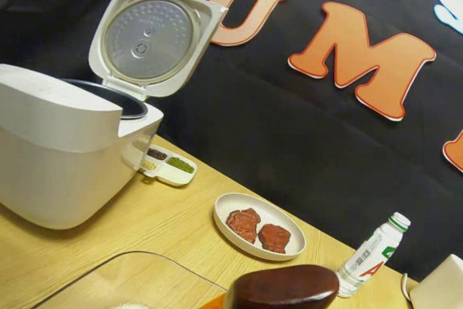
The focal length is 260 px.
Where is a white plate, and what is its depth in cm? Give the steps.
Position in the image: (233, 201)
Endpoints: (214, 205), (302, 250)
Size in the image = sqrt((302 - 214)**2 + (250 - 205)**2) = 99 px
Real size ~ 21.4 cm
Distance = focal length * real size / size in the image = 260 * 21.4 / 99 = 56.2 cm
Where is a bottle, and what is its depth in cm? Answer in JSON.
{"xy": [360, 267], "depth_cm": 40.3}
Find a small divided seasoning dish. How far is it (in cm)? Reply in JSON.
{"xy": [166, 165], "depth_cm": 61.2}
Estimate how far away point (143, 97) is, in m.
0.45
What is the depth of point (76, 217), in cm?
25.7
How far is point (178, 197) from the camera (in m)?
0.54
